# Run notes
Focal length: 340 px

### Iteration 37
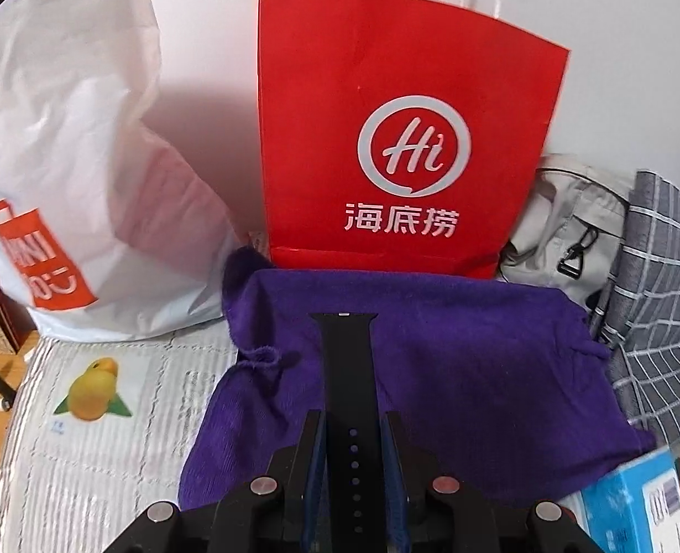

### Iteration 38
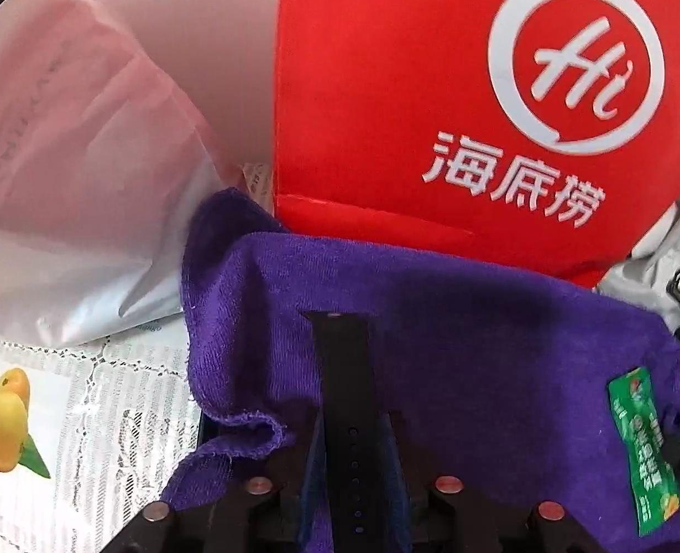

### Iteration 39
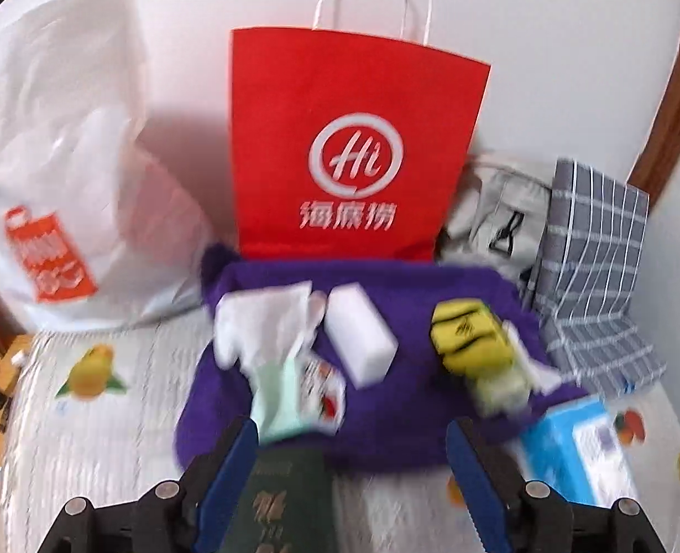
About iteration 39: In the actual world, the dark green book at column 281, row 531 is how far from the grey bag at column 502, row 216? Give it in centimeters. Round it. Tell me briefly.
roughly 40 cm
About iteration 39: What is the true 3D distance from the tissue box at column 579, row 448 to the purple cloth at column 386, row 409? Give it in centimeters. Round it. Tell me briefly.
Estimated: 18 cm.
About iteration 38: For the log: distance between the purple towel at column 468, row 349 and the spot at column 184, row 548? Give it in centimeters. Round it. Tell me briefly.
Estimated: 17 cm.
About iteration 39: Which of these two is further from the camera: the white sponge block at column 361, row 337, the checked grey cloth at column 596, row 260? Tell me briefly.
The farther one is the checked grey cloth.
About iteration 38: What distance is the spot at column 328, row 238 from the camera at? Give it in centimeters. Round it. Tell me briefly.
Roughly 17 cm.
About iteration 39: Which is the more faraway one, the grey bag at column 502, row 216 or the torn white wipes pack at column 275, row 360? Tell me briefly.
The more distant is the grey bag.
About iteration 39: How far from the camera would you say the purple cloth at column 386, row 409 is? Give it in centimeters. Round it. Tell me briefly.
It's 28 cm away.
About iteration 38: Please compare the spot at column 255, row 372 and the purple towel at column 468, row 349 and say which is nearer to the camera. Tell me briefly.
Closer: the spot at column 255, row 372
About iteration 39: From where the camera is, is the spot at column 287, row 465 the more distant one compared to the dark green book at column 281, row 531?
yes
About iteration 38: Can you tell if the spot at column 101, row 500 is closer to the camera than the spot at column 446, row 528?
no
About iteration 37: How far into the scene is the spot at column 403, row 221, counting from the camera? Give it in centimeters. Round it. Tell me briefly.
28 cm, roughly.
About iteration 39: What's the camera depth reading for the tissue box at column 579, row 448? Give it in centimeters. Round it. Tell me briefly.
About 21 cm.
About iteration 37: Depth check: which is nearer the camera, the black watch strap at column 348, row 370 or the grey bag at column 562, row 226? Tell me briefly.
It's the black watch strap.
